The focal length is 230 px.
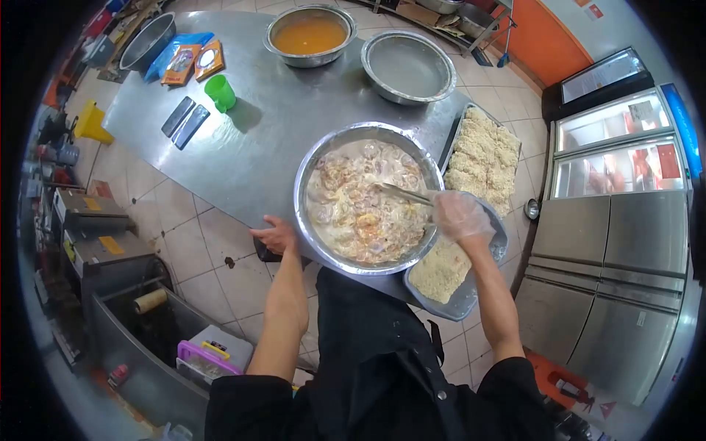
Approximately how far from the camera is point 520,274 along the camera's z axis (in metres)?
1.70

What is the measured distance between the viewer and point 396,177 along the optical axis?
0.61 metres

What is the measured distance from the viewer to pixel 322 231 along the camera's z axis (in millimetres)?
572

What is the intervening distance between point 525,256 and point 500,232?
1.57 meters

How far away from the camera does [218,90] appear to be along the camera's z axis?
18.43 inches

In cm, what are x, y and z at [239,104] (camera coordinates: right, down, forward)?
(-42.8, -42.6, 60.0)

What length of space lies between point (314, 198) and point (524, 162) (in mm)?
2344

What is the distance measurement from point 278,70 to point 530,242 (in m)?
2.29

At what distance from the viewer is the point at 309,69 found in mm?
645

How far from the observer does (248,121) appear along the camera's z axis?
1.991 feet

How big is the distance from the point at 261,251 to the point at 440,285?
75.2cm

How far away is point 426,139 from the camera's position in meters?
0.70

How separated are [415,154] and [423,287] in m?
0.39

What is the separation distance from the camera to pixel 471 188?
0.62m

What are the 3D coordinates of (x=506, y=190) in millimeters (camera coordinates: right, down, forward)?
(470, -128, 635)

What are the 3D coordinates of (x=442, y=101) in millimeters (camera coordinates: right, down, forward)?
(296, -484, 717)

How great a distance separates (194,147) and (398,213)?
2.367ft

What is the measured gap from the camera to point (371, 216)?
0.59m
